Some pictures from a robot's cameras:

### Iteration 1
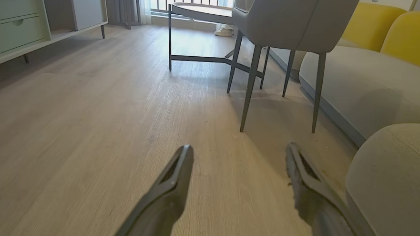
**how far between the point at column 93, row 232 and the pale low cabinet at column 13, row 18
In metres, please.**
Roughly 1.39 metres.

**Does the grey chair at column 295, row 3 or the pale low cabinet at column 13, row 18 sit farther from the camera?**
The pale low cabinet.

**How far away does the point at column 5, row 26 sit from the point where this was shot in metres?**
Roughly 1.38 metres.


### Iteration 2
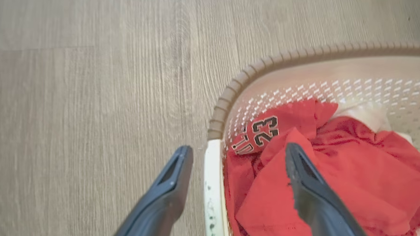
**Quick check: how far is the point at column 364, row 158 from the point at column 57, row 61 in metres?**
Roughly 0.42 metres.

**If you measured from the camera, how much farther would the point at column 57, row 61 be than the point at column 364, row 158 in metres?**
Roughly 0.11 metres.


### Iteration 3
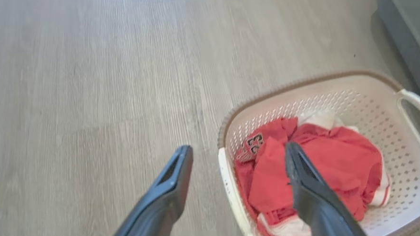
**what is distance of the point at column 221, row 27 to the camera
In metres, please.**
Roughly 0.59 metres.

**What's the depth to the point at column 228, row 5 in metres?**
Roughly 0.62 metres.

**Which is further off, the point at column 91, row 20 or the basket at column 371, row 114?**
The point at column 91, row 20.


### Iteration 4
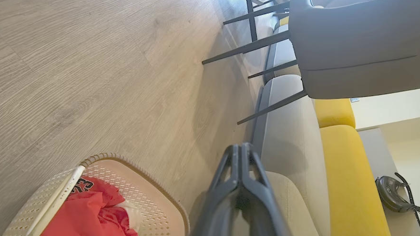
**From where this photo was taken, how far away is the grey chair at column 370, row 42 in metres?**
Roughly 0.79 metres.

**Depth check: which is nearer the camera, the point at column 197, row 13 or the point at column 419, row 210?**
The point at column 197, row 13.

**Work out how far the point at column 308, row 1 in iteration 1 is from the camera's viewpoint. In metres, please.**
Roughly 0.83 metres.

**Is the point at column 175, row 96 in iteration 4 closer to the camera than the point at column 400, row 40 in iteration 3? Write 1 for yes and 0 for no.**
0

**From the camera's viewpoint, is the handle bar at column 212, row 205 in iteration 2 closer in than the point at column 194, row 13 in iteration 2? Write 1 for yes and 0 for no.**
1

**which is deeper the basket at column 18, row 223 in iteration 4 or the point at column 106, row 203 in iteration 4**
The point at column 106, row 203 in iteration 4.

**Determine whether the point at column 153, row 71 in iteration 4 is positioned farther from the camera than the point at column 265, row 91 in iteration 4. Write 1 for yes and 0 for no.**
0

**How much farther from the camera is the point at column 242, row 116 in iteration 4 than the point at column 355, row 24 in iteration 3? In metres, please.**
0.82 metres.

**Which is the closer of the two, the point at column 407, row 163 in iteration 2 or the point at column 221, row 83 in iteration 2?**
The point at column 407, row 163 in iteration 2.

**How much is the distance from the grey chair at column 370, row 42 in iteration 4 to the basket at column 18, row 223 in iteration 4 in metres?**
Roughly 1.06 metres.

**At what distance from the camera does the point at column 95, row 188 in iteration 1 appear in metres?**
Roughly 0.81 metres.

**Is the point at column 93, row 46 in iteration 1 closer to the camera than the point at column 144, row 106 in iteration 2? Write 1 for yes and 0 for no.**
0

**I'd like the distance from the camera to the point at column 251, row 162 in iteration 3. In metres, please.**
Roughly 0.41 metres.

